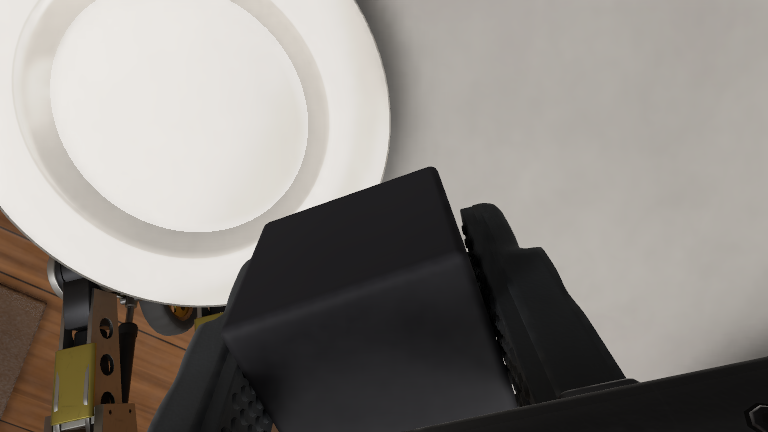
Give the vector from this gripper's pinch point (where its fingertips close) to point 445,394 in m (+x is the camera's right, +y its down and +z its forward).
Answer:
(0.015, 0.024, -0.044)

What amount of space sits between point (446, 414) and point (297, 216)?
6.2cm

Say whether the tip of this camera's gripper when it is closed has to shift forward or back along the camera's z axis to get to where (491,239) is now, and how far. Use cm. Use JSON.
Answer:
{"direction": "back", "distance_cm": 2.7}

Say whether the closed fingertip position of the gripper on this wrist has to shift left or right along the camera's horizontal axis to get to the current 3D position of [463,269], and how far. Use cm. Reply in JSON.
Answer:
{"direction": "right", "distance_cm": 1.7}

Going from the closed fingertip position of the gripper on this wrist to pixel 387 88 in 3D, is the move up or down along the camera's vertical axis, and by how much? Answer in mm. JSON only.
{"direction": "up", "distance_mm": 82}

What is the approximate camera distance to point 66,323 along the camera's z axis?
2.870 ft

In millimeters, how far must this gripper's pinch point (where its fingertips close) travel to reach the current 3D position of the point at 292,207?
180

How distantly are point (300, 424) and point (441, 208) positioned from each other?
5.4cm

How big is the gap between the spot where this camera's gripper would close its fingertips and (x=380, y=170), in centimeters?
16.2

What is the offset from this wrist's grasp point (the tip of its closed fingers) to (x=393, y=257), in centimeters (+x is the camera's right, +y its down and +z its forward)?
(0.4, -0.5, -5.0)

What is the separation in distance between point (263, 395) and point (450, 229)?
0.050 m

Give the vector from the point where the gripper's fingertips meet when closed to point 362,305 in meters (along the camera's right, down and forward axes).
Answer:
(-0.002, 0.004, -0.053)

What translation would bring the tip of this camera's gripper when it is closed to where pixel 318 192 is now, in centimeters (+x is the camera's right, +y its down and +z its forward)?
(-3.7, -2.7, 16.4)

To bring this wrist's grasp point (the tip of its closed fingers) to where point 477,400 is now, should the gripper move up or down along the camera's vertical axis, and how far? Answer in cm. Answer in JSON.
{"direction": "down", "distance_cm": 2.5}

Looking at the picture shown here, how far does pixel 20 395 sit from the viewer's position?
1.569m

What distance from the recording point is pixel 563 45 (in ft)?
0.984

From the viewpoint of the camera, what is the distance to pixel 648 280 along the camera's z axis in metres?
0.366

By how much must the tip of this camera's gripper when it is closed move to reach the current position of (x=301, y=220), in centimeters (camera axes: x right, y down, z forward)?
(-1.9, -1.2, -1.5)

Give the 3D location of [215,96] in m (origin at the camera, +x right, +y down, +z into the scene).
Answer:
(-0.096, -0.068, 0.301)

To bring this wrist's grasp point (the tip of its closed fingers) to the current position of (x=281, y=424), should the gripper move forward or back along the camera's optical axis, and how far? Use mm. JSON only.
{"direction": "back", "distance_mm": 42}
